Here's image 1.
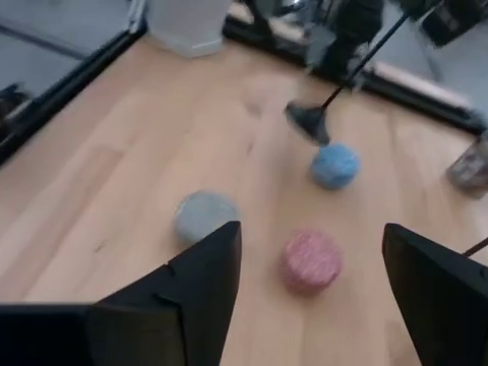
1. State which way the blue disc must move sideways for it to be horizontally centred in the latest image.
Left
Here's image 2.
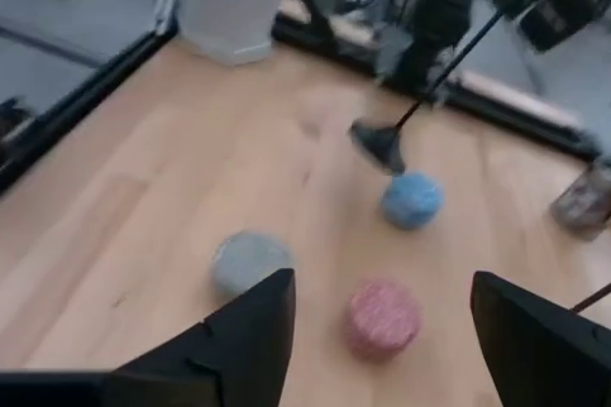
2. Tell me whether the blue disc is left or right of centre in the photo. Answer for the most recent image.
Right
